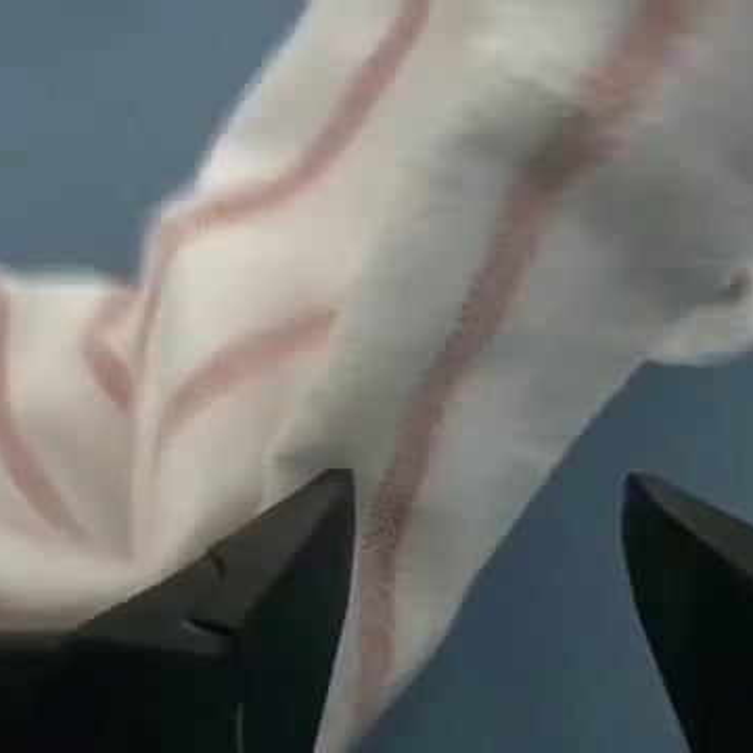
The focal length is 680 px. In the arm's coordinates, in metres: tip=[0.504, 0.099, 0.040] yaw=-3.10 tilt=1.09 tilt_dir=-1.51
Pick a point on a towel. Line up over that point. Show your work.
Towel: at (450, 314)
Going straight down, the gripper lands at: (488, 617)
Gap right in the picture ~ -0.007 m
Gap up in the picture ~ 0.019 m
Picture right, in the arm's axes = (cos(yaw), sin(yaw)) = (cos(-3.10), sin(-3.10)) = (-0.999, -0.042)
Picture up, in the arm's axes = (-sin(yaw), cos(yaw)) = (0.042, -0.999)
Move = gap right * picture right + gap up * picture up = -0.007 * (-0.999, -0.042) + 0.019 * (0.042, -0.999) = (0.008, -0.019) m
Goal = tip + move = (0.504, 0.099) + (0.008, -0.019) = (0.512, 0.080) m
Length of the move = sqrt(0.008**2 + (-0.019)**2) = 0.021 m
Lined up before the move (within 0.02 m)? 0.021 >= 0.02, so no
